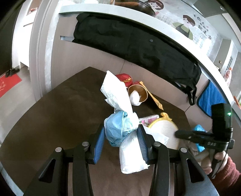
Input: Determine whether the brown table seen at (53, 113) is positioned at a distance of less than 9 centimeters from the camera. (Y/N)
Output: N.
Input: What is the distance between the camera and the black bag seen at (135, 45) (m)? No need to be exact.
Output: About 0.33 meters.
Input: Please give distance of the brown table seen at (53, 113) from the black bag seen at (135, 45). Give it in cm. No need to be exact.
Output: I'd say 38 centimeters.
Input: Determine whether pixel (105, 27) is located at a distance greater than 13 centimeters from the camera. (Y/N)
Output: Y.
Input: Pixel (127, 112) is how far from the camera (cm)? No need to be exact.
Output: Approximately 12 centimeters.
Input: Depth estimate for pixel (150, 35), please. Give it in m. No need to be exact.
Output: Looks like 0.30 meters.
